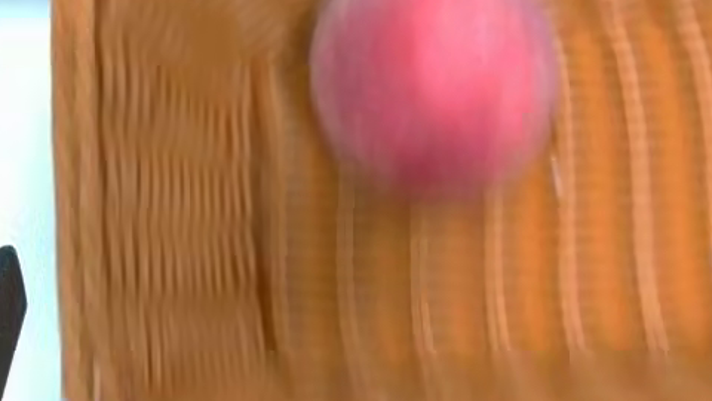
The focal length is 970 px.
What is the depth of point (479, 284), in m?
0.308
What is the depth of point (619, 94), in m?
0.308
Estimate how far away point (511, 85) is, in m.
0.255
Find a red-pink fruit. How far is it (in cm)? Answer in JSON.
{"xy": [435, 69], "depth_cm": 24.6}
